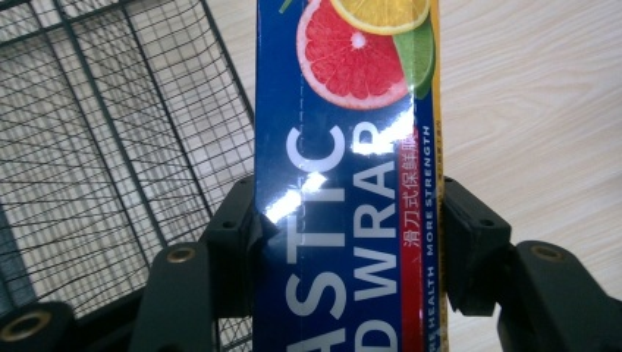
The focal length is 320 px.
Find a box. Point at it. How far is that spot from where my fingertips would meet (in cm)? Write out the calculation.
Where the fingertips would meet: at (339, 194), depth ≈ 11.2 cm
Box: at (348, 172), depth ≈ 6.7 cm
Forward = object depth − fingertip depth = 6.7 − 11.2 = -4.5 cm
Right of the fingertips ≈ -0.2 cm
Down from the fingertips ≈ -0.7 cm
Total distance = √(forward² + right² + down²) = √((-4.5)² + (-0.2)² + (-0.7)²) = 4.6 cm
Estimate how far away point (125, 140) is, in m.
0.301
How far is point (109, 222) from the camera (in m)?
0.300
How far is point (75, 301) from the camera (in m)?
0.296
